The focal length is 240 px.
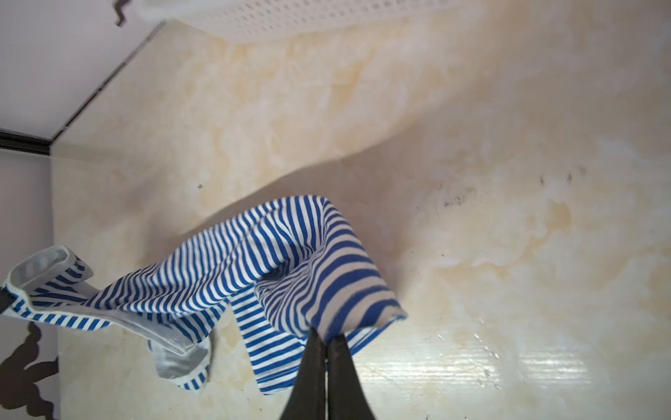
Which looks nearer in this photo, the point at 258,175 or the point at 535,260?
the point at 535,260

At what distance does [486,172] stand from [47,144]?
99.9cm

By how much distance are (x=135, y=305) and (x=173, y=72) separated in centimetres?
33.3

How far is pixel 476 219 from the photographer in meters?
0.189

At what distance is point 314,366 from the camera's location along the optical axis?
70 mm

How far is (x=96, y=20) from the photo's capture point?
0.421 meters

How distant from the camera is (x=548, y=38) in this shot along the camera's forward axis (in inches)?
6.90

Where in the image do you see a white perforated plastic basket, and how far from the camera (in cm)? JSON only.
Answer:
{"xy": [290, 18], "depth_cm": 23.3}

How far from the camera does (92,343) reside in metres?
0.457

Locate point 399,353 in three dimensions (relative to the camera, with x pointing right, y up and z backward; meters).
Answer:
(0.065, -0.128, -0.210)

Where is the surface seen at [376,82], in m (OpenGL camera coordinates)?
(0.050, 0.108, -0.232)

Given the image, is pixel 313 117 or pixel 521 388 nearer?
pixel 521 388

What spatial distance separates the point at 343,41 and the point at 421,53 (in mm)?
84

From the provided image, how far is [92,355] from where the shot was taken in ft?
1.498

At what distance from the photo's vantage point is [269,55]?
0.968 ft

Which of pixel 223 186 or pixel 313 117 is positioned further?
pixel 223 186

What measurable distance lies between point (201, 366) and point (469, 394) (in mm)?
298

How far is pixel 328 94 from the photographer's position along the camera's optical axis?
0.255 meters
